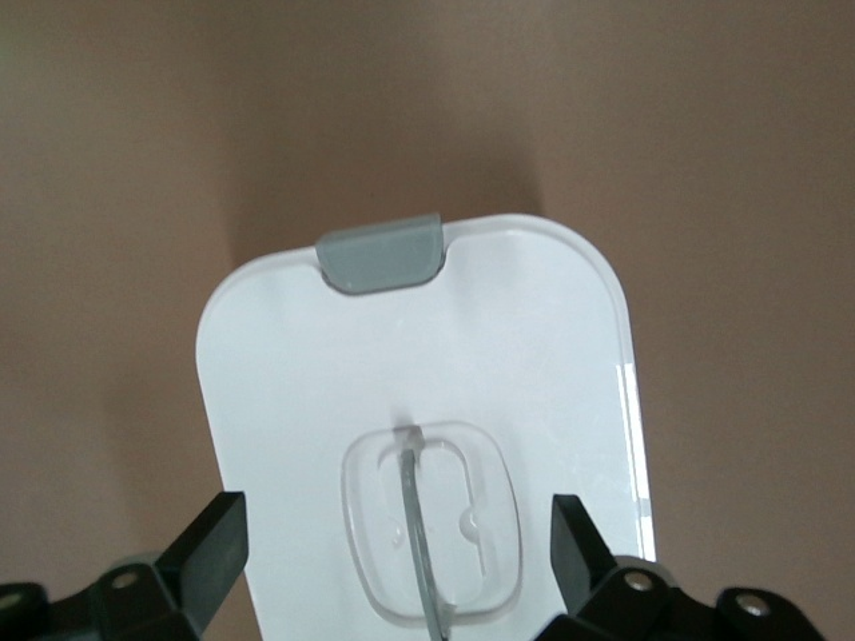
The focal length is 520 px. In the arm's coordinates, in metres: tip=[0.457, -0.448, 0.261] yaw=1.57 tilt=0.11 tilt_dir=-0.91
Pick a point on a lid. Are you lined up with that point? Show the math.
Lid: pixel (425, 379)
Spot straight below the gripper: (431, 411)
Gap right in the image ≈ -0.003 m
Gap up in the image ≈ 0.017 m
Image right, in the arm's axes = (cos(yaw), sin(yaw)) = (cos(1.57), sin(1.57)) = (0.001, 1.000)
Image up, in the arm's axes = (-sin(yaw), cos(yaw)) = (-1.000, 0.001)
Move = gap right × image right + gap up × image up = -0.003 × (0.001, 1.000) + 0.017 × (-1.000, 0.001) = (-0.017, -0.003) m
Goal = tip + move = (0.457, -0.448) + (-0.017, -0.003) = (0.440, -0.451) m
Length of the move = √((-0.017)² + (-0.003)²) = 0.017 m
Lined up (within 0.02 m)? 0.017 < 0.02, so yes
